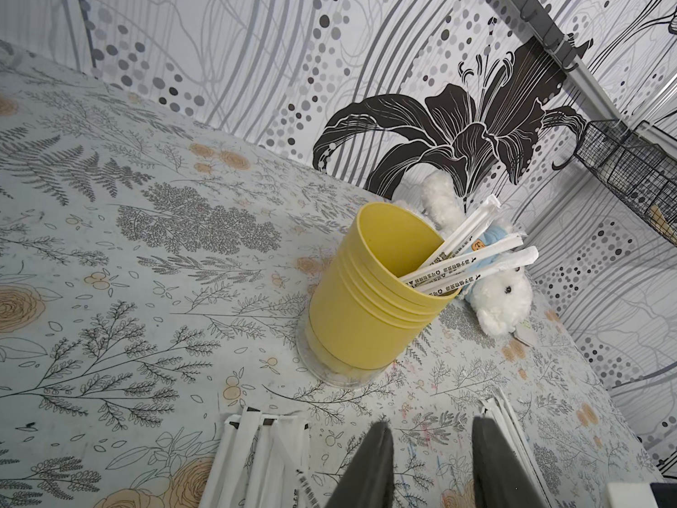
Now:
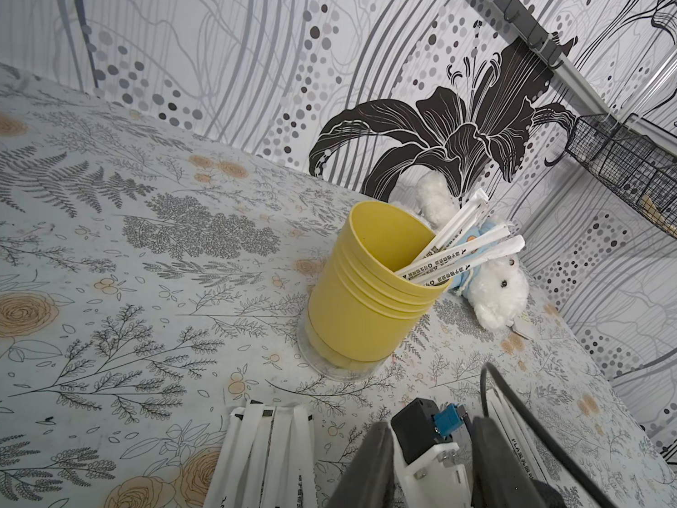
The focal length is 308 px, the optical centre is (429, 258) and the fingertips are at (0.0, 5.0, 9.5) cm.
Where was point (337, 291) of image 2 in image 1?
[341, 296]
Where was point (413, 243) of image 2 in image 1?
[420, 247]
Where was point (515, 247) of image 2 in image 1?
[529, 259]
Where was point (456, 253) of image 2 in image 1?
[465, 261]
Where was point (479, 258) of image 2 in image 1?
[489, 268]
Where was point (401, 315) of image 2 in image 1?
[406, 324]
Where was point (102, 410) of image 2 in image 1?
[88, 416]
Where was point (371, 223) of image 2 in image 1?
[378, 226]
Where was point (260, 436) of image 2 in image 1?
[258, 447]
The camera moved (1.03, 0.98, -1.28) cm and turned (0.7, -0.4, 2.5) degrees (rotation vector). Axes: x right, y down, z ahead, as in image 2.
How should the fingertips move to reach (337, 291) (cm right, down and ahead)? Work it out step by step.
In image 1: (341, 296)
Lens distortion: small
Without the rotation = (341, 296) rotated by (-0.7, 0.4, -2.5) degrees = (345, 304)
Parallax in y = 304 - 291 = 13 px
Pixels from centre = 304 - 258 = 46 px
Depth = (focal length * move down - pixels from centre * move ahead) / parallax = (308 * 0.98 - 46 * (-1.28)) / 13 = (301.84 - (-58.88)) / 13 = 360.72 / 13 = 27.7 cm
Right of the camera: about -8.3 cm
Down from the camera: about 2.8 cm
Offset = (right, down, depth) - fingertips = (-8.3, 2.8, 27.7) - (0.0, 5.0, 9.5) = (-8.3, -2.2, 18.2) cm
Between the fingers? no
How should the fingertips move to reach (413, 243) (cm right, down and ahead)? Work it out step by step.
In image 1: (420, 247)
Lens distortion: small
Without the rotation = (420, 247) rotated by (-0.7, 0.4, -2.5) degrees = (422, 251)
Parallax in x = 422 - 413 = 9 px, too small to triangulate
Depth: about 35.5 cm
Right of the camera = (x - centre x) * depth / focal length = (413 - 429) * 35.5 / 308 = -1.8 cm
Down from the camera = (y - centre y) * depth / focal length = (243 - 258) * 35.5 / 308 = -1.7 cm
Offset = (right, down, depth) - fingertips = (-1.8, -1.7, 35.5) - (0.0, 5.0, 9.5) = (-1.8, -6.7, 26.0) cm
Between the fingers? no
